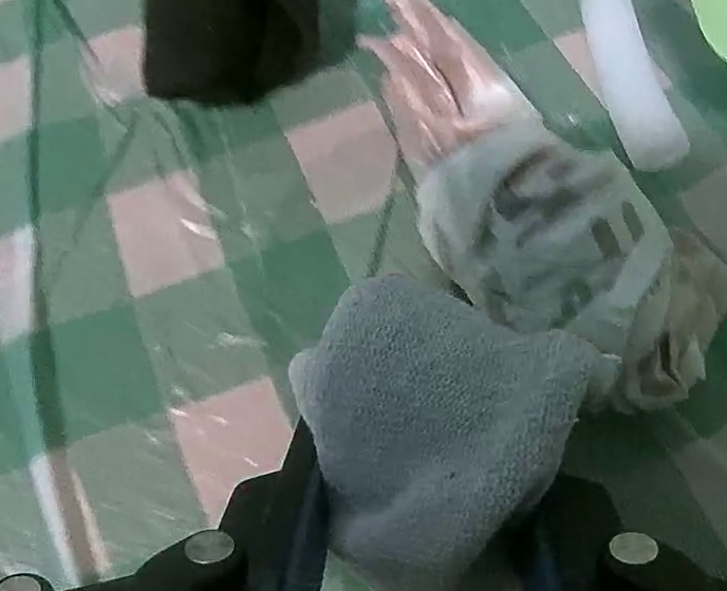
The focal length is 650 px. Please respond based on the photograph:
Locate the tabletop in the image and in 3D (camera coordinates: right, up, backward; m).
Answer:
(199, 222), at (-0.049, 0.021, -0.188)

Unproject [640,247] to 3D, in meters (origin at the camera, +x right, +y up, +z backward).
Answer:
(0.058, 0.010, -0.127)

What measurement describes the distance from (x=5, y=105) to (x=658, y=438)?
231mm

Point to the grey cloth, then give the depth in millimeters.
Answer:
(436, 423), 94 millimeters

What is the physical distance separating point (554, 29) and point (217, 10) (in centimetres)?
11.8

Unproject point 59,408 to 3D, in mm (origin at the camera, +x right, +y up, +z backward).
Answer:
(-86, -32, -167)

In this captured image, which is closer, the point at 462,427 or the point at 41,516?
the point at 462,427

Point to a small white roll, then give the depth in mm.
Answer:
(632, 85), 190 mm

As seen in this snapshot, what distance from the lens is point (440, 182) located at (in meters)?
0.153

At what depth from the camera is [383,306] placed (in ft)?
0.337

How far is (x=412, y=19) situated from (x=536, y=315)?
8.4cm

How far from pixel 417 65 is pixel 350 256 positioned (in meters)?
0.058

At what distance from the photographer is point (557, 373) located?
0.302ft

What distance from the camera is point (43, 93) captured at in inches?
7.76

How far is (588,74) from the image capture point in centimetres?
20.2

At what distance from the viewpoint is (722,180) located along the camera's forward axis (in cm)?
18.5

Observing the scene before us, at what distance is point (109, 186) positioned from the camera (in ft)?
0.623

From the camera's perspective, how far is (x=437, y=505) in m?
0.088

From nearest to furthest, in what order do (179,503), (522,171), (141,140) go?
(522,171) < (179,503) < (141,140)
